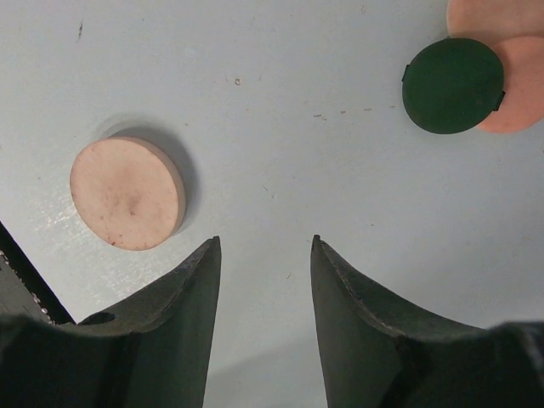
The z-distance from the camera to the dark-green round at pixel column 453, row 85 is 20.1 cm.
In the comparison between the peach round at pixel column 534, row 80 and the spot at column 161, row 154, the closer to the camera is the peach round at pixel column 534, row 80.
Of the spot at column 506, row 298 and the spot at column 436, row 106, the more distant from the viewpoint is the spot at column 506, row 298.
The distance from the camera to the spot at column 206, row 164 is 26.2 cm.
The estimated distance from the peach round at pixel column 534, row 80 to the dark-green round at pixel column 453, row 85 is 4.1 cm.
